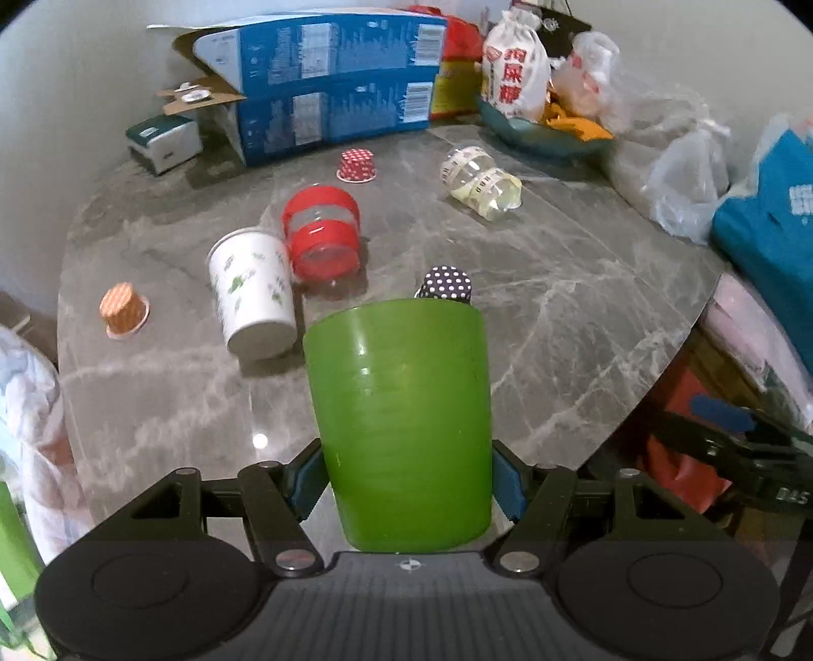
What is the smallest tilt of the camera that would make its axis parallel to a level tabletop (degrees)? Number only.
52
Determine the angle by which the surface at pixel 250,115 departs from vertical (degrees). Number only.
4
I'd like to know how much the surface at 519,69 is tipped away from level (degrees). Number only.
63
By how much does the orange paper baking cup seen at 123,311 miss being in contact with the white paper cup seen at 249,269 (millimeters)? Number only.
84
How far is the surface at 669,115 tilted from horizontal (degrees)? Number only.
55
